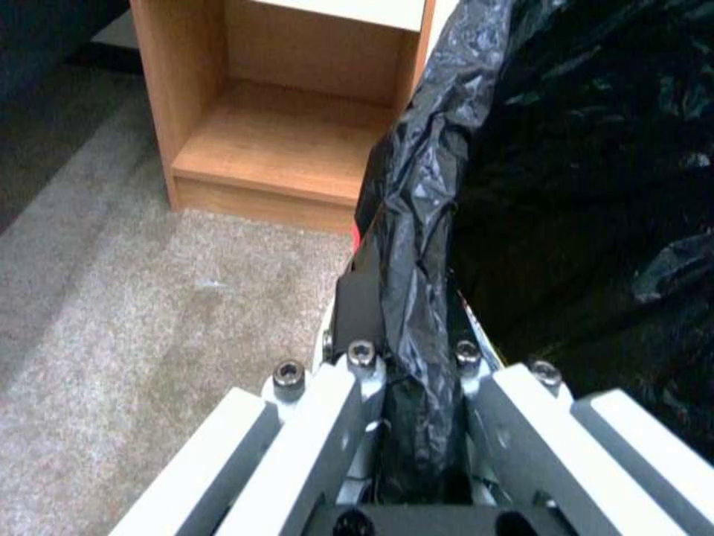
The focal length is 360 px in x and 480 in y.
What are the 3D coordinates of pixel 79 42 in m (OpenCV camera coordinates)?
(-0.402, -0.246, 0.526)

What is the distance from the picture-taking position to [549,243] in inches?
8.61

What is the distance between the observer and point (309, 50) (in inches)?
30.90

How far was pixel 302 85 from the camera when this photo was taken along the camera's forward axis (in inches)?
32.59

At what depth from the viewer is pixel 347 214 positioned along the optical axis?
632 mm

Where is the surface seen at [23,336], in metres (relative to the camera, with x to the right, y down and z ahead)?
(-0.432, 0.069, 0.468)

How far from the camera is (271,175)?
0.623 metres

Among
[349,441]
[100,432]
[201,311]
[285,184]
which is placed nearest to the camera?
[349,441]

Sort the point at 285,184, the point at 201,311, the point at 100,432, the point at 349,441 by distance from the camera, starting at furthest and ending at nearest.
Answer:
the point at 285,184
the point at 201,311
the point at 100,432
the point at 349,441

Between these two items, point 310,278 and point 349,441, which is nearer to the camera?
point 349,441

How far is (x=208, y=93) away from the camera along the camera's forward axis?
711mm

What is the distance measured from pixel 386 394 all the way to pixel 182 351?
0.465 metres

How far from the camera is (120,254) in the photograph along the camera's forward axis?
569mm

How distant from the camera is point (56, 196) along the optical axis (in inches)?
24.59

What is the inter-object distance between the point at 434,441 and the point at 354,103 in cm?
78.4

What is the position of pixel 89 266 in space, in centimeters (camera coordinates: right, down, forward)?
(-40.5, 0.0, 54.8)

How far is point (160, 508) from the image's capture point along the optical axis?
6.1cm

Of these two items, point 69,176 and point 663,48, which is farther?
point 69,176

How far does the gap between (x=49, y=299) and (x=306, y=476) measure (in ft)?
2.000

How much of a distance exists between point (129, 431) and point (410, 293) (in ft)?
1.463

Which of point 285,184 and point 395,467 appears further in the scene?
point 285,184

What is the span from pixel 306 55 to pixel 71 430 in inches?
25.77

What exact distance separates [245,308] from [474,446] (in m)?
0.488
